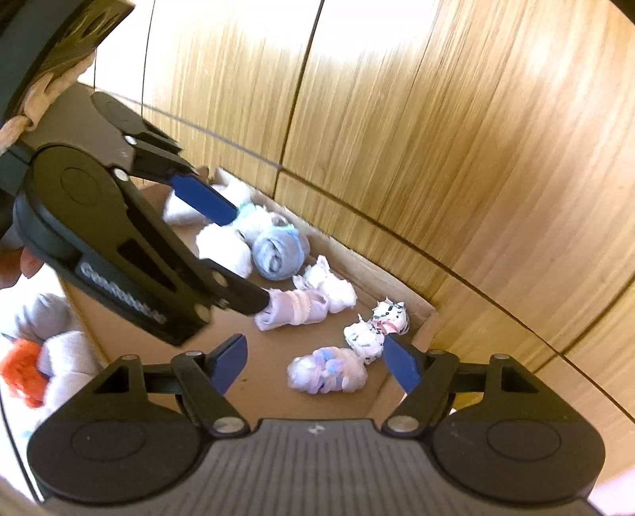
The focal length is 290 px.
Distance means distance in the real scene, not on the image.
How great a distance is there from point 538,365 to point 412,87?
269 mm

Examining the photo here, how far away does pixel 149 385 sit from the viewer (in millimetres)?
76

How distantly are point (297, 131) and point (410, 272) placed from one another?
0.547 feet

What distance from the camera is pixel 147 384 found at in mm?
75

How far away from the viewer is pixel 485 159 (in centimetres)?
17.6

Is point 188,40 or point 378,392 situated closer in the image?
point 378,392

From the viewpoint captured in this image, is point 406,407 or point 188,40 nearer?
point 406,407

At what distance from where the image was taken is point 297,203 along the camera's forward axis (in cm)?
29.7

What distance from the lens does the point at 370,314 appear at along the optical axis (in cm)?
27.5

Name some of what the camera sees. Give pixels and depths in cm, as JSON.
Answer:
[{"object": "mauve roll", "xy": [293, 309], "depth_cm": 23.4}, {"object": "pastel roll", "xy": [328, 369], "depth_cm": 20.5}]

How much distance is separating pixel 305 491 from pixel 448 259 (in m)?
0.23

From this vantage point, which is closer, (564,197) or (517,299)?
(564,197)

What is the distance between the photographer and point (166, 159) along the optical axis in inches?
5.39

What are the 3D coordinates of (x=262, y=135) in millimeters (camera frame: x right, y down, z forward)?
(-60, -140, 280)

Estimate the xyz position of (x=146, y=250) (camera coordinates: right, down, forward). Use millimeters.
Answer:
(-56, -7, 84)

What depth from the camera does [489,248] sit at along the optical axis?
206 millimetres

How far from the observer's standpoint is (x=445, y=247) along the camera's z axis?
22.8 centimetres

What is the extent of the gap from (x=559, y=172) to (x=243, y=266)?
260 millimetres
